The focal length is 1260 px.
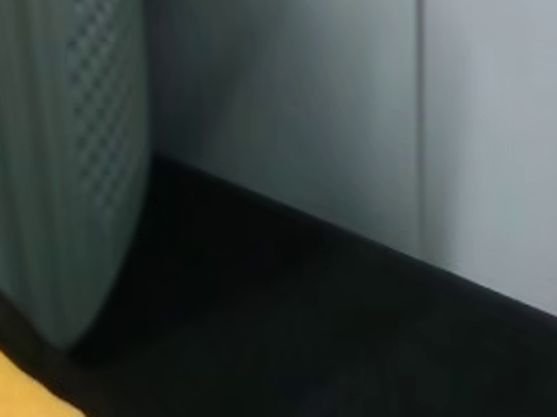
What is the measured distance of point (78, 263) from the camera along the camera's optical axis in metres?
0.388

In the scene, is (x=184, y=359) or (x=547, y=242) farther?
(x=547, y=242)

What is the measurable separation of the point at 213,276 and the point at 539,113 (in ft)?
0.423

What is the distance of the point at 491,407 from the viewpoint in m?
0.365

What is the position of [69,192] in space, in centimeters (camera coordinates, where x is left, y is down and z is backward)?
(6.2, -0.5, -37.3)

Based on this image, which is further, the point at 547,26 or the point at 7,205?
the point at 547,26

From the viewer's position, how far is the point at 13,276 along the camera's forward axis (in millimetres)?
362

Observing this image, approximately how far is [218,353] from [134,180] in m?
0.084

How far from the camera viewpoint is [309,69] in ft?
1.683

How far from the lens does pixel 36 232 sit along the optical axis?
364mm

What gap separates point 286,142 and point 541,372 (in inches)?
7.59

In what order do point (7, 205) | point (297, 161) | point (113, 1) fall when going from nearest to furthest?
point (7, 205) < point (113, 1) < point (297, 161)

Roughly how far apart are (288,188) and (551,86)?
0.484ft

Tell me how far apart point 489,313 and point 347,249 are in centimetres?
6.5

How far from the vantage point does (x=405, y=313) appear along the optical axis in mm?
412

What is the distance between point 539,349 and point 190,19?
0.231 metres

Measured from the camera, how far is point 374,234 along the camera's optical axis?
0.529 m

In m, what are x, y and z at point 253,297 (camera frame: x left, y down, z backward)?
(0.008, 0.030, -0.426)

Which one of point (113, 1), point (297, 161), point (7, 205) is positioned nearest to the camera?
point (7, 205)

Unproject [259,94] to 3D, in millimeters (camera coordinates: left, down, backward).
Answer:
(8, -49, -538)

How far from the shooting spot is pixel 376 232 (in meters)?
0.528

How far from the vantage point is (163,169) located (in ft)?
1.712

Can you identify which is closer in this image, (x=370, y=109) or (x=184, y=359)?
(x=184, y=359)
